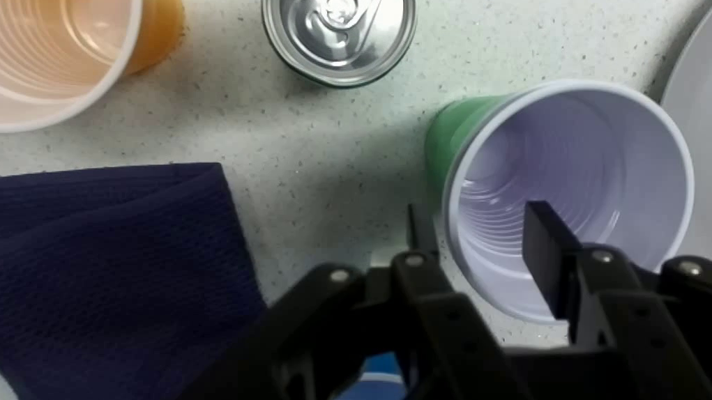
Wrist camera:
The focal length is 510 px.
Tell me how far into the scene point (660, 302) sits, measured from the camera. Approx. 0.098m
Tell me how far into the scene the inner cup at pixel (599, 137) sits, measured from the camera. Approx. 0.209m
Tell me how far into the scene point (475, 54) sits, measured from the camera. Approx. 0.282m
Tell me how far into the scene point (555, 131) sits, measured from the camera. Approx. 0.243m
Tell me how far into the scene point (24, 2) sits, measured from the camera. Approx. 0.232m
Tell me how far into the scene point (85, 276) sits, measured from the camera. Approx. 0.286m
